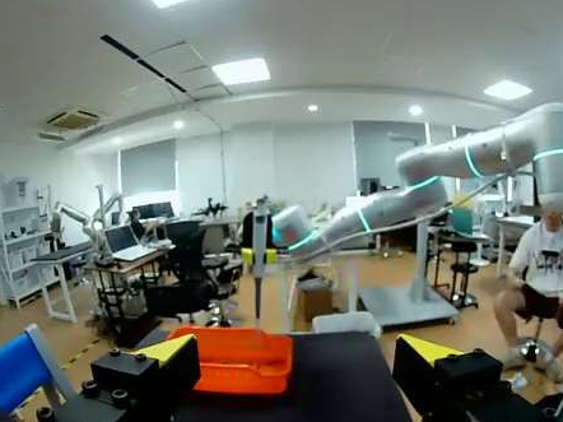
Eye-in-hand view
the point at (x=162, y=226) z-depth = 4841 millimeters
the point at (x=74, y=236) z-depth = 4118 millimeters
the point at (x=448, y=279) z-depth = 2793 millimeters
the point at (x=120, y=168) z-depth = 5477 millimeters
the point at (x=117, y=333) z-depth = 1937 millimeters
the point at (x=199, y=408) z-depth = 415 millimeters
